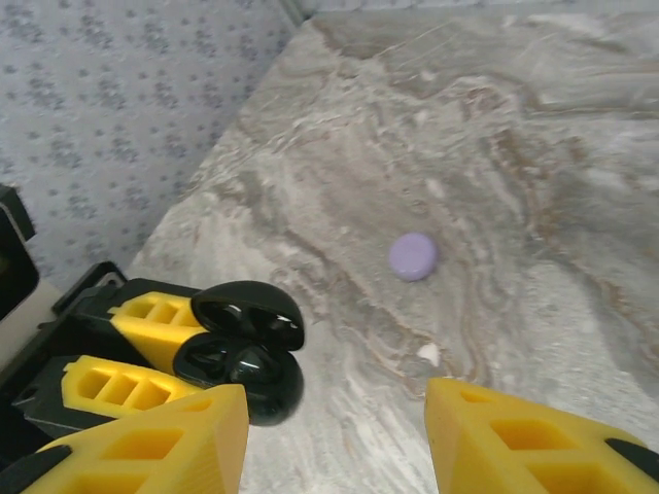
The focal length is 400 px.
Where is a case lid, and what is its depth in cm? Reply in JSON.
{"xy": [254, 311], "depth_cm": 13.9}
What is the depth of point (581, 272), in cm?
33.1
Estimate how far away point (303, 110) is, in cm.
62.7
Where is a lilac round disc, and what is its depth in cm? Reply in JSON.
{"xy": [413, 254], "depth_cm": 39.4}
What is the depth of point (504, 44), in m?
0.481
